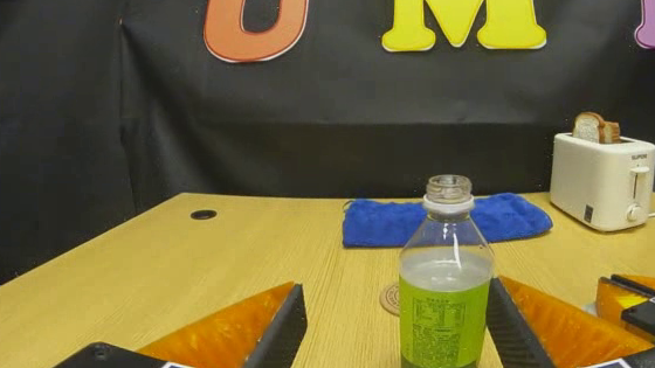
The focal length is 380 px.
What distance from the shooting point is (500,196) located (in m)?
0.619

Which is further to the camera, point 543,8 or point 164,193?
point 164,193

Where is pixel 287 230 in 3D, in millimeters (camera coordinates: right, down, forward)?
(-67, 86, 600)

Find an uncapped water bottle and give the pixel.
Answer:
(446, 290)

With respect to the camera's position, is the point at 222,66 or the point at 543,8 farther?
the point at 222,66

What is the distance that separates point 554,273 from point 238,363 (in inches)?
16.18

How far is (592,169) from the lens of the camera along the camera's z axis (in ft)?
1.530

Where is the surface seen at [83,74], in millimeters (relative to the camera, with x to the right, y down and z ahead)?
(-623, -272, 750)

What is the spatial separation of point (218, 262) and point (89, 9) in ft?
2.618

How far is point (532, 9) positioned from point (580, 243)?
523 millimetres

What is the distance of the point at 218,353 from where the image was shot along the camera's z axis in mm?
105

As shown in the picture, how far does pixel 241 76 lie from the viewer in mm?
757

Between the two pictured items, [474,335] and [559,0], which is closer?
[474,335]

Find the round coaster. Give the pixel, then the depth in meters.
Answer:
[385,299], 0.379 meters

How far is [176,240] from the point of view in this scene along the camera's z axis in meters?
0.563

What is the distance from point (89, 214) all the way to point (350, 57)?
2.495 feet

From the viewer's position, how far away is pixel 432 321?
0.193 m

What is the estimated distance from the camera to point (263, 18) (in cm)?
72.8

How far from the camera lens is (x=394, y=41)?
67.2 cm
